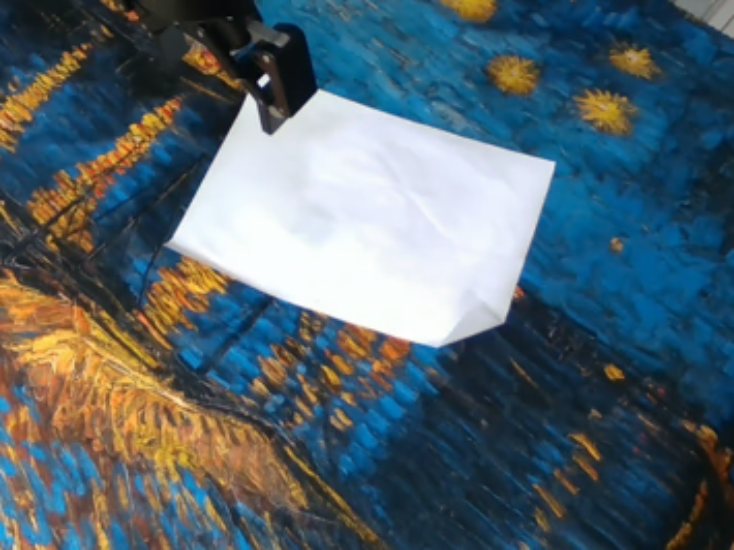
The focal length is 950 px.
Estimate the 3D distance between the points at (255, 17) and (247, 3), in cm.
1.3
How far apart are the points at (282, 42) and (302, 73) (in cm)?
3.4
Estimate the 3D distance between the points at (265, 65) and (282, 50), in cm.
1.3
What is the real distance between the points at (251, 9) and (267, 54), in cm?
3.2
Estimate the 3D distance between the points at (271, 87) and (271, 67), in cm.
2.3
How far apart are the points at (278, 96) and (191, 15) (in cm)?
7.3
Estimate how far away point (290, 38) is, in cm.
54.7
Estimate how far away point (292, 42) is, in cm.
55.0
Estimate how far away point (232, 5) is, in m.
0.536
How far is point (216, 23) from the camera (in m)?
0.557
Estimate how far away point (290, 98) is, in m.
0.582
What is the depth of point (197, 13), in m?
0.528
